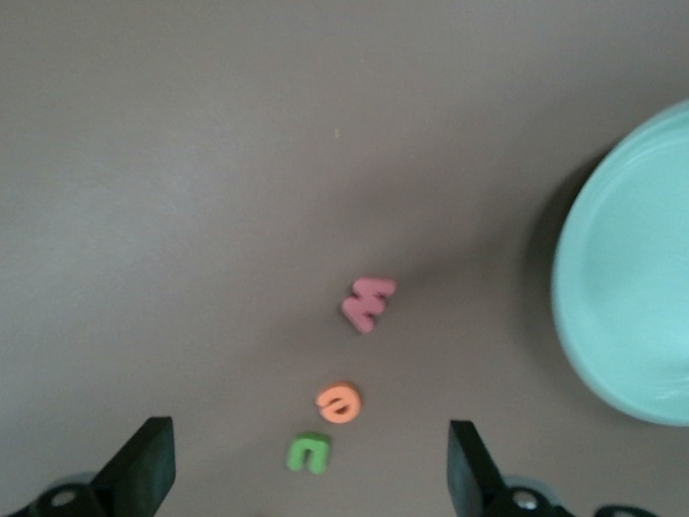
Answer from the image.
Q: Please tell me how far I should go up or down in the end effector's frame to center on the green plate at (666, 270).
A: Up: 3.5 centimeters.
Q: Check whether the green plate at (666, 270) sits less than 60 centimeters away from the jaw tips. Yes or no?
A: Yes.
